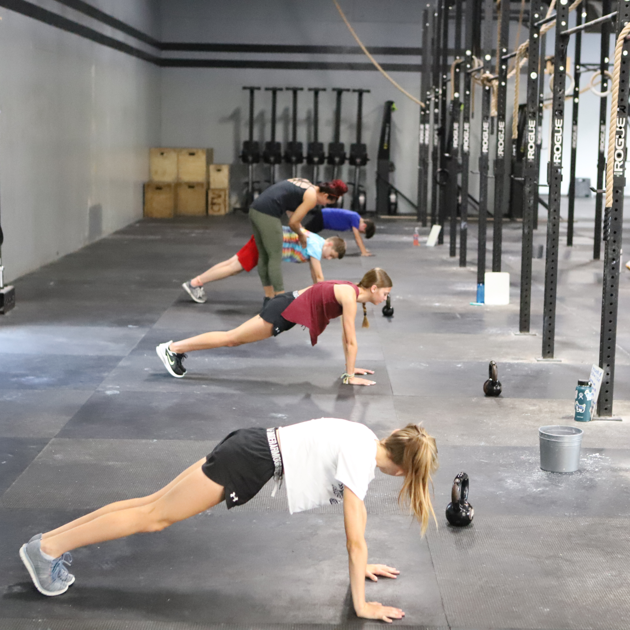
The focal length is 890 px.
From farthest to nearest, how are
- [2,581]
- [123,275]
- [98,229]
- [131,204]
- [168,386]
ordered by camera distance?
[131,204]
[98,229]
[123,275]
[168,386]
[2,581]

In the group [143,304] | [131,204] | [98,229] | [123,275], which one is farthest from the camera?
[131,204]

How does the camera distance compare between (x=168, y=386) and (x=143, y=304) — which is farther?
(x=143, y=304)

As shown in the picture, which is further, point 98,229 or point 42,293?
point 98,229

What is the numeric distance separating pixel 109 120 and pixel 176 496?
12134 mm

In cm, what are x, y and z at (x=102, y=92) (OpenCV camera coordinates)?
(-328, -344, 1370)

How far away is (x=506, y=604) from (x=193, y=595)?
42.8 inches

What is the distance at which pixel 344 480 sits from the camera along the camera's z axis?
2877 millimetres

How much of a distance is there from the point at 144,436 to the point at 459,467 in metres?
1.68

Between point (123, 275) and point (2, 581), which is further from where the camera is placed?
point (123, 275)

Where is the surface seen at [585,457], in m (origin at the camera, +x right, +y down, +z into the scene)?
(1.39, 0.73, 4.55)

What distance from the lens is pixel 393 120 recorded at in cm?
1912

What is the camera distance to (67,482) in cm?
409

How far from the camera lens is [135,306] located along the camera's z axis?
8531 millimetres

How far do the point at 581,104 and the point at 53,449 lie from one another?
66.7ft

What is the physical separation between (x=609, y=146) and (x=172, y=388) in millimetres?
3033

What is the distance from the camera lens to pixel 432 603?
305cm

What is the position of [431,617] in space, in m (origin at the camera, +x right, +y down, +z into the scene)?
(0.39, 1.01, 2.97)

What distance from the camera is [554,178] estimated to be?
617 centimetres

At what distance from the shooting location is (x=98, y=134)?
44.0ft

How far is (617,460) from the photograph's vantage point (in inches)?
177

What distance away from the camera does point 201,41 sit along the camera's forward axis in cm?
1898

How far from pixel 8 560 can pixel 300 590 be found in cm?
110
